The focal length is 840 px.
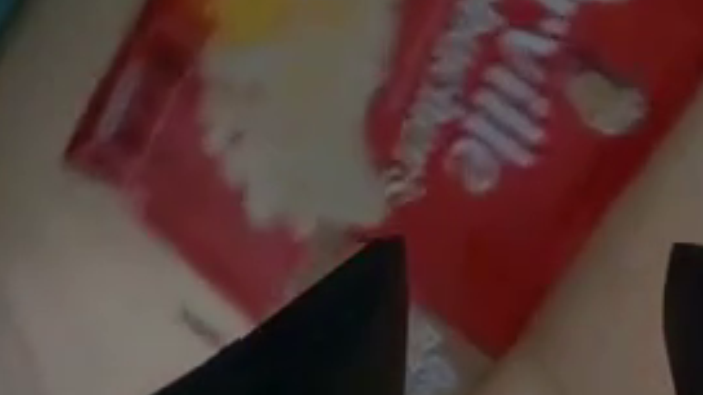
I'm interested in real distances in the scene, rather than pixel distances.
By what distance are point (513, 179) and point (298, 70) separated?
0.155ft

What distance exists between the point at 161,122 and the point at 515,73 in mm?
76

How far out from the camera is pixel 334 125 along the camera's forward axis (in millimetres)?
162

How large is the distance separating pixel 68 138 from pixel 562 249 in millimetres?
116

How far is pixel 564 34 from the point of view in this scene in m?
0.141

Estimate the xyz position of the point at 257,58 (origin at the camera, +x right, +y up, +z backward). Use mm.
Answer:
(-18, 28, -168)

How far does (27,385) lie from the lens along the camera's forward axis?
0.211 meters

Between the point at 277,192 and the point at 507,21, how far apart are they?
5.7 centimetres

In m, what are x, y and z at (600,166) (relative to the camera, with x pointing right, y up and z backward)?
(0.044, 0.005, -0.142)

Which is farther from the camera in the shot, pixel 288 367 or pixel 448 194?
pixel 448 194

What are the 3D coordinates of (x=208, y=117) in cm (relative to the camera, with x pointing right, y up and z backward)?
(-2.8, 1.7, -17.5)

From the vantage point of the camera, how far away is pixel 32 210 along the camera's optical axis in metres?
0.206

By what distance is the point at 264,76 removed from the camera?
168mm

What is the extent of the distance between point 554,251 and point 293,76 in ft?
0.199

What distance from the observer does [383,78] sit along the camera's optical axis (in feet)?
0.514

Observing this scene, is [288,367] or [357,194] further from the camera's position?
[357,194]

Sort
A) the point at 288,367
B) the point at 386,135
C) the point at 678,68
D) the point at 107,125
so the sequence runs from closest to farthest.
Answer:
the point at 288,367, the point at 678,68, the point at 386,135, the point at 107,125

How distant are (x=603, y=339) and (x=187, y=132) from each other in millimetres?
92

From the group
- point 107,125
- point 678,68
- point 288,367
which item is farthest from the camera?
point 107,125

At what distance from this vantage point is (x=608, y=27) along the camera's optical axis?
0.138m

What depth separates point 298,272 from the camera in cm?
16.9

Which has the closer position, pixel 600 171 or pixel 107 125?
pixel 600 171

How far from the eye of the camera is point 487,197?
151 millimetres
